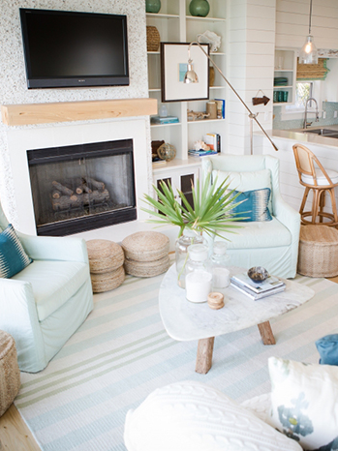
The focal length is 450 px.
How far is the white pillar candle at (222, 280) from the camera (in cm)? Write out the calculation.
Endpoints: (220, 267), (220, 289)
Physical size ~ 13.1 cm
Size in the image = 289 - 267 = 22 px
Distance from the camera = focal length * physical size / size in the image = 450 * 13.1 / 22 = 268.0 cm
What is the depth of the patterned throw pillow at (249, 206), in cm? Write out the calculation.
Endpoints: (231, 210), (270, 210)
Physical size ~ 31.1 cm
Size in the image = 270 - 231 = 39 px
Distance from the camera = focal length * physical size / size in the image = 450 * 31.1 / 39 = 358.8 cm
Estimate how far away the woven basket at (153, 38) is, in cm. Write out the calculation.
Endpoints: (152, 25), (153, 51)
Physical size ~ 26.2 cm
Size in the image = sqrt((153 - 152)**2 + (51 - 25)**2) = 26 px
Distance from the camera = focal length * physical size / size in the image = 450 * 26.2 / 26 = 453.5 cm
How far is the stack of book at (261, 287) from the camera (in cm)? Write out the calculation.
Endpoints: (230, 284), (285, 288)
Physical size ~ 31.7 cm
Size in the image = sqrt((285 - 230)**2 + (288 - 284)**2) = 55 px
Distance from the camera = focal length * physical size / size in the image = 450 * 31.7 / 55 = 259.4 cm
